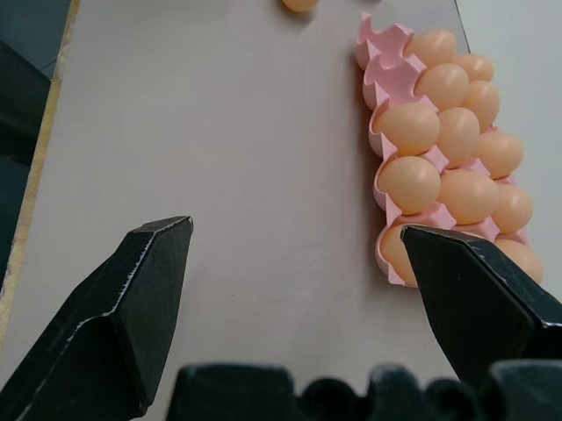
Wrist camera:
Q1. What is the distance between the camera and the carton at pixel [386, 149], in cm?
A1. 24.2

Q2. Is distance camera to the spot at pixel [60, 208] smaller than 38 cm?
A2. Yes

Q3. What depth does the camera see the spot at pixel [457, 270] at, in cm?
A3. 7.5

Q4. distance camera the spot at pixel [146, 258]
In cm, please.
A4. 6.8

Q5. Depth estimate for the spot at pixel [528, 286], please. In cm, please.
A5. 6.3

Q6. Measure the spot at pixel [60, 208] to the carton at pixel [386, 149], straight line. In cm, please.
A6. 20.5

